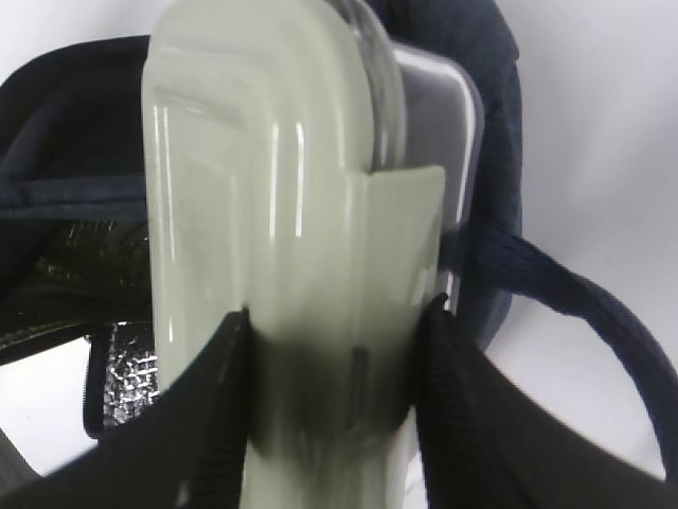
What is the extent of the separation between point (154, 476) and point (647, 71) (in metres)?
0.27

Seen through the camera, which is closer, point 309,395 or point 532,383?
point 309,395

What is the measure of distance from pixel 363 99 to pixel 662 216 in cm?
20.4

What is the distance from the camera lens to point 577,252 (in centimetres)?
25.0

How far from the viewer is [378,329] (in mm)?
98

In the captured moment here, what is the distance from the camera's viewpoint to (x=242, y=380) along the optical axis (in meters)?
0.10

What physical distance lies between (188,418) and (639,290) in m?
0.23

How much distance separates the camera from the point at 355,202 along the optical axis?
0.300 ft

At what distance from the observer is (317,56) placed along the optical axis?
9.4 cm

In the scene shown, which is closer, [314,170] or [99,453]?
[99,453]

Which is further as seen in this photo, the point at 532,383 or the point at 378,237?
the point at 532,383

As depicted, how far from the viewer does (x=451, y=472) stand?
0.09 metres

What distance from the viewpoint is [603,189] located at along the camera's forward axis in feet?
0.81

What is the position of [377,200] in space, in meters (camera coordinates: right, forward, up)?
(0.006, 0.092, 0.006)

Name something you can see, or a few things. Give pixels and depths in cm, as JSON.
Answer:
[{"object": "lunch box", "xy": [275, 232], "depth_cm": 9.9}]

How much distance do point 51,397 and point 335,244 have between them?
0.35 m

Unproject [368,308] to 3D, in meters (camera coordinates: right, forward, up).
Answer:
(0.005, 0.097, -0.014)

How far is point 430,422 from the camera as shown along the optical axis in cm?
9.9
